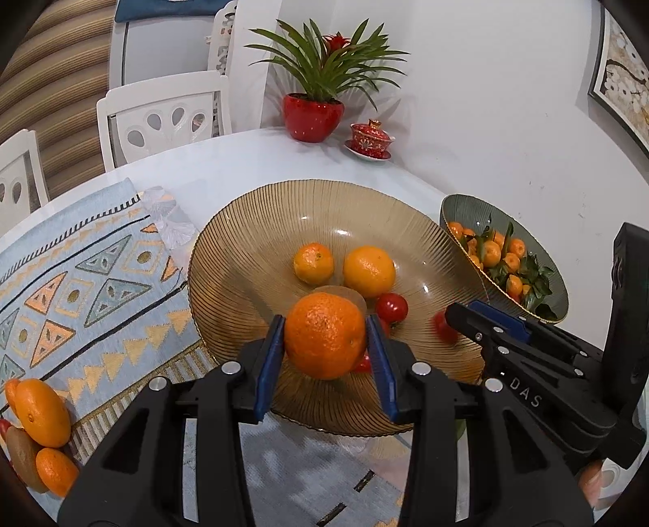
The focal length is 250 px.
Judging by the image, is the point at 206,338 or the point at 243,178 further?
the point at 243,178

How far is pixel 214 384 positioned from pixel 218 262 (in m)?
0.158

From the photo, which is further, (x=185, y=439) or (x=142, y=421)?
(x=185, y=439)

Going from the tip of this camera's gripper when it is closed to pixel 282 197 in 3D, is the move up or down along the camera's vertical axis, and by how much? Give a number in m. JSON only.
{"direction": "up", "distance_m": 0.104}

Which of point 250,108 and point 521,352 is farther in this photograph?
point 250,108

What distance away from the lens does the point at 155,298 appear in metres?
0.194

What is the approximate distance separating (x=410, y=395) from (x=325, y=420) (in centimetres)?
8.7

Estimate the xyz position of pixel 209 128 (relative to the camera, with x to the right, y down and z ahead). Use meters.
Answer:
(-0.309, -0.354, 0.559)

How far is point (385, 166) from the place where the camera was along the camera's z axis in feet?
1.880

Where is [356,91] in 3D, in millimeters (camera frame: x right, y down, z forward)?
(88, -458, 568)

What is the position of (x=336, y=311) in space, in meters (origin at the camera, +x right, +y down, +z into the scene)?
(0.005, 0.022, 0.105)

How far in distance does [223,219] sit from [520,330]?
26.1 centimetres

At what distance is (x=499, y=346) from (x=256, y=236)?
23.3 cm

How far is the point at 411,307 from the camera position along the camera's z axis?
25.9cm

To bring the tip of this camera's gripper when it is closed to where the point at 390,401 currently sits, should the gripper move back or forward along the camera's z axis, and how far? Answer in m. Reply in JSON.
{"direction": "back", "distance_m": 0.064}

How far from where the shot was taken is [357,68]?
20.05 inches

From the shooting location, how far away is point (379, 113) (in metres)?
0.563

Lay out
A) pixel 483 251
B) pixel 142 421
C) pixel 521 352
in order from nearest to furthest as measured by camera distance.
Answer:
pixel 142 421
pixel 521 352
pixel 483 251

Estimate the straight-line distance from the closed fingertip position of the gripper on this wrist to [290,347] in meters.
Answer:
0.031

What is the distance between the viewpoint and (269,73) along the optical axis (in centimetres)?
50.4

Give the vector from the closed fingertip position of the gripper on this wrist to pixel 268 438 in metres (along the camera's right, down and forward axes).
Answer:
(-0.039, 0.091, 0.009)

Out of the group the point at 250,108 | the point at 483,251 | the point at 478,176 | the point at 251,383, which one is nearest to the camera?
the point at 251,383

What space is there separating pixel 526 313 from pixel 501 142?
1.324ft

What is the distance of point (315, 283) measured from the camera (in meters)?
0.255

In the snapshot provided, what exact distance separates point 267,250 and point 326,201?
9.3 centimetres

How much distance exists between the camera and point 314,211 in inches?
11.55

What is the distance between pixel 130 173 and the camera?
13.81 inches
